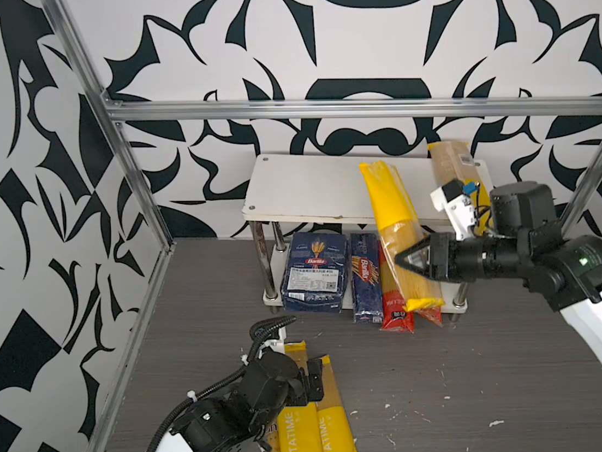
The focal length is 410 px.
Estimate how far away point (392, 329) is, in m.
0.94
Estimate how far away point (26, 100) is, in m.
0.73
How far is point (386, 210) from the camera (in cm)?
66.5
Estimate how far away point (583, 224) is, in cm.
116.3
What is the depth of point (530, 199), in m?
0.47
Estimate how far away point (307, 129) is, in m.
1.02
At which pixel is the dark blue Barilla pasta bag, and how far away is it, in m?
(314, 263), 0.996 m
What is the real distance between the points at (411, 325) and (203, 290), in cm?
62.4
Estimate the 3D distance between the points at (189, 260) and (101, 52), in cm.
55.2
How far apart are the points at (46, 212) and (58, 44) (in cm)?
34.2
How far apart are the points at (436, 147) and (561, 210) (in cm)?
52.0
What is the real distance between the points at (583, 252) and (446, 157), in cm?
47.8
